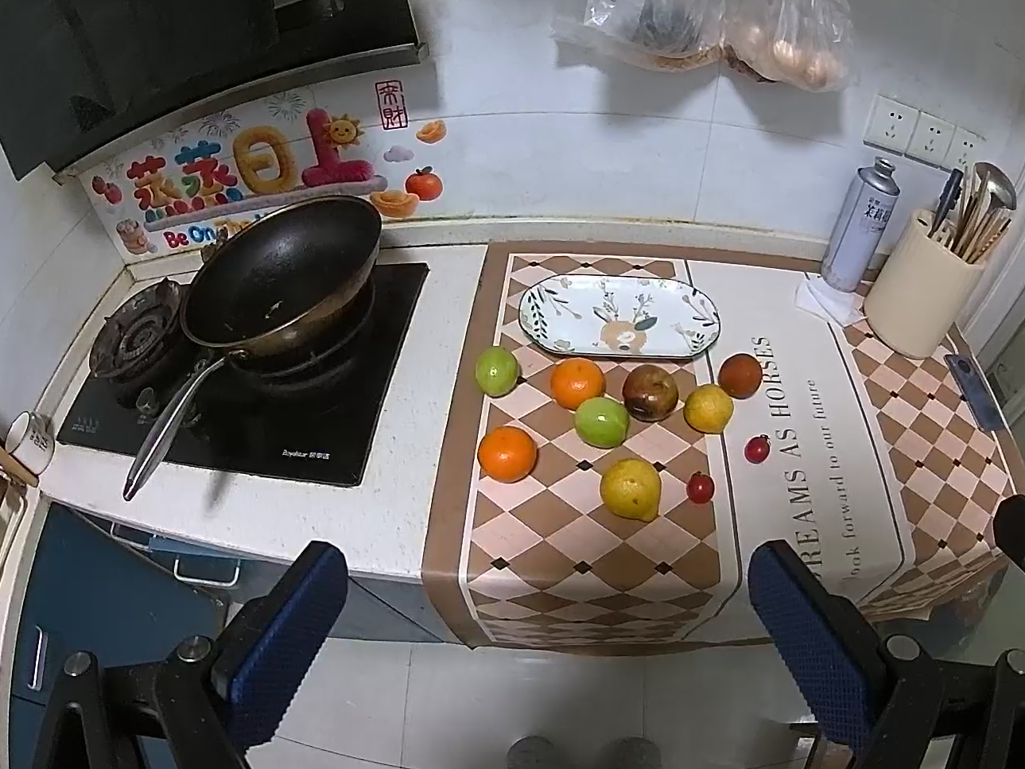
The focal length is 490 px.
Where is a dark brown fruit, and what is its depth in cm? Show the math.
Location: (651, 392)
Opposite edges: (637, 367), (663, 419)
Span in the image = √((663 - 637)² + (419 - 367)²) = 58 px
Real span ≈ 6.7 cm
Depth = focal length × real span / span in the image = 490 × 6.7 / 58 = 56.6 cm
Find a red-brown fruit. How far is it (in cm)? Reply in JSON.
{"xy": [740, 376], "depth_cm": 56.4}
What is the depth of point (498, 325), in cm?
67.4
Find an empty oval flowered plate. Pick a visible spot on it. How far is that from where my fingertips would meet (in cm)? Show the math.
Where the fingertips would meet: at (545, 527), depth ≈ 13.1 cm
Empty oval flowered plate: at (619, 316), depth ≈ 66.9 cm
Ahead = object depth - fingertip depth = 66.9 - 13.1 = 53.8 cm
Right of the fingertips ≈ 10.3 cm
Down from the fingertips ≈ -15.1 cm
Straight-line distance = √(ahead² + right² + down²) = √(53.8² + 10.3² + (-15.1)²) = 56.8 cm
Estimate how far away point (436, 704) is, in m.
1.01
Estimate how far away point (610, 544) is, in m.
0.48
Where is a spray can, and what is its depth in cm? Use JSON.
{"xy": [858, 227], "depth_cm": 62.4}
